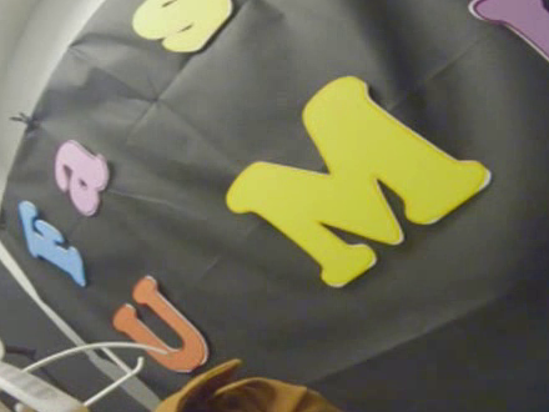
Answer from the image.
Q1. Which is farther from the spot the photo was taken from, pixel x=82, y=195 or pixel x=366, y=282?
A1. pixel x=82, y=195

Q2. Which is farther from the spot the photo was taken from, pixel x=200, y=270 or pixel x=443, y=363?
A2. pixel x=200, y=270

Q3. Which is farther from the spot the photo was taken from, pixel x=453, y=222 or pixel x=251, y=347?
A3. pixel x=251, y=347

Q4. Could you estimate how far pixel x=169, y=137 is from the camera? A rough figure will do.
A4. 26 inches

